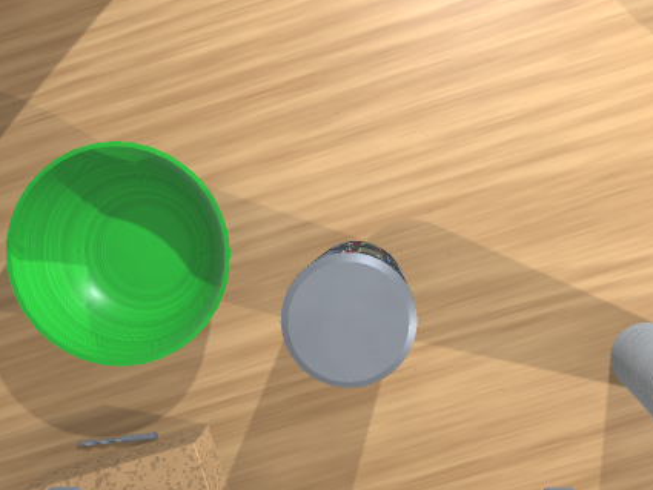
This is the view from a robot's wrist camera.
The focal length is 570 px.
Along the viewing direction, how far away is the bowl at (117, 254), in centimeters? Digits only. 40.3
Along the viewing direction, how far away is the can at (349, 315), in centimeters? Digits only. 27.3
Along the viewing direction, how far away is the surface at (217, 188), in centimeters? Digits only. 39.9
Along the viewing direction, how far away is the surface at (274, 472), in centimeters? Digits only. 40.7
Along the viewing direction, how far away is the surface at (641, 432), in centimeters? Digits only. 38.4
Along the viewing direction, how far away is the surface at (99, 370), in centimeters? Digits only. 41.3
